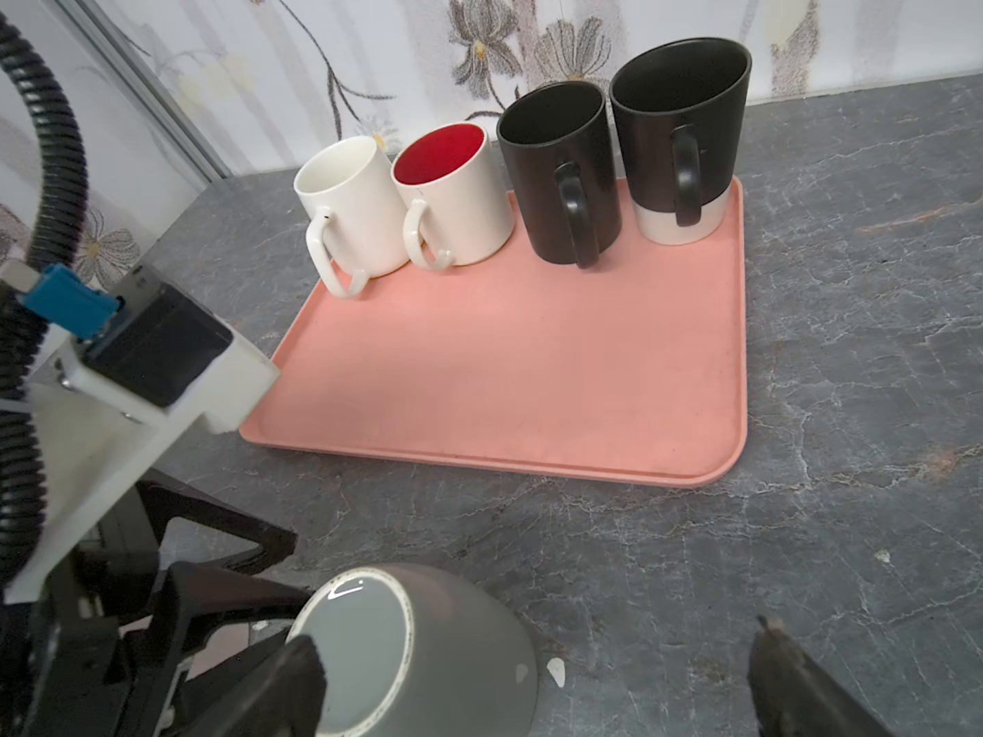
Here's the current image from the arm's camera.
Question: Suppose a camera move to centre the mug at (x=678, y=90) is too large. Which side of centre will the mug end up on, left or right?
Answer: left

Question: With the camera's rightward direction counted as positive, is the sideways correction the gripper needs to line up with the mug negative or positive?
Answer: positive

